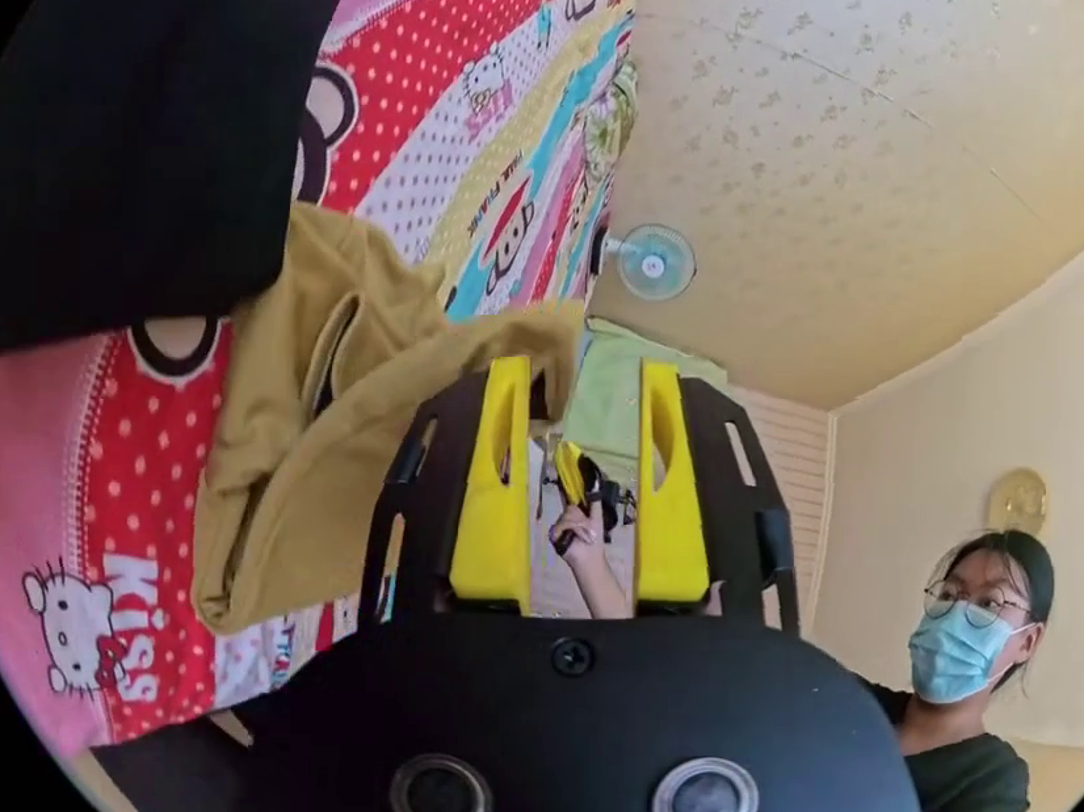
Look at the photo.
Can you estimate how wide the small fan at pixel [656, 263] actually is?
roughly 0.31m

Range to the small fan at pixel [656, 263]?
roughly 1.43m

